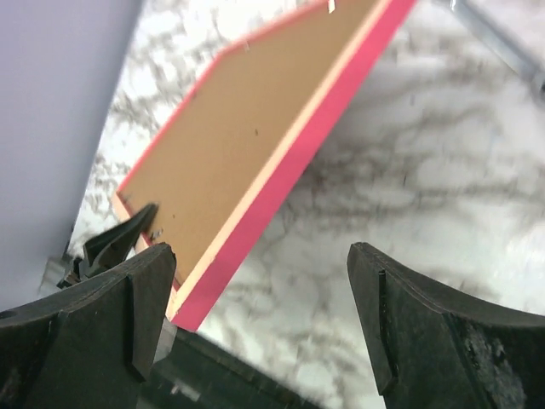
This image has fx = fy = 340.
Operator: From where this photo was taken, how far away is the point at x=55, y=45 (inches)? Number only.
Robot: 27.6
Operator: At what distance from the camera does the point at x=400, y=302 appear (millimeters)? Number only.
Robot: 92
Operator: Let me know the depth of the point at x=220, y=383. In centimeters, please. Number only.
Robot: 51.7
